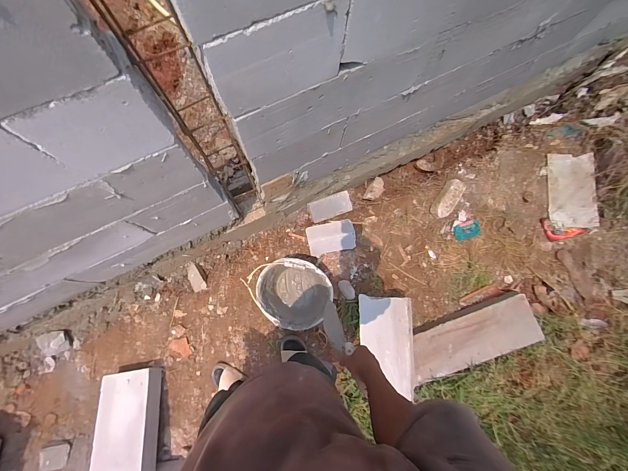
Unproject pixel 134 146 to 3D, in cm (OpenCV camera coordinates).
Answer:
(-37.4, -18.6, 59.1)

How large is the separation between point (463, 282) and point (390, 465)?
116.2 centimetres

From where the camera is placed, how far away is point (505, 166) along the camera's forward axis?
1.370 meters

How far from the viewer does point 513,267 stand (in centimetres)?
125.7

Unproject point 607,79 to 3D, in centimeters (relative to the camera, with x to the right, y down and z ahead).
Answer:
(144.0, -76.6, 139.2)

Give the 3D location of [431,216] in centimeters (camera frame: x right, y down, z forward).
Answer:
(53.9, -8.6, 130.0)

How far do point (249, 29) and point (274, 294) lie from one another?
3.109ft

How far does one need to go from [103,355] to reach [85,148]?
1146 millimetres

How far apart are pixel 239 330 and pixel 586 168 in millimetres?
1779

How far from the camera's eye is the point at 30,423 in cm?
121.6

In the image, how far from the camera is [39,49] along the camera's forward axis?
1.208ft

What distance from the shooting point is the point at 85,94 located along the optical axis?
17.53 inches

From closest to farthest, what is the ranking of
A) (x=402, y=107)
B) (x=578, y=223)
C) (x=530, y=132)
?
(x=402, y=107)
(x=578, y=223)
(x=530, y=132)

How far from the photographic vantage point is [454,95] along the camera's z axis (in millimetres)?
1192

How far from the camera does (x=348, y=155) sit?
120.5 cm

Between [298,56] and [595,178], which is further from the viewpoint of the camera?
[595,178]

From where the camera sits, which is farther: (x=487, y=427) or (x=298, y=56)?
(x=487, y=427)

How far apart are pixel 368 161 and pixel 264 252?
0.638m

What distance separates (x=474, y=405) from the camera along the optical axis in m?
1.127

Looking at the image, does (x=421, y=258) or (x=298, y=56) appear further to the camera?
(x=421, y=258)

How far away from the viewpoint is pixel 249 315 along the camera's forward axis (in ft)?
4.032

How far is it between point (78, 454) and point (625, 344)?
2355 mm

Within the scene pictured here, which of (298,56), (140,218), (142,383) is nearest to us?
(298,56)
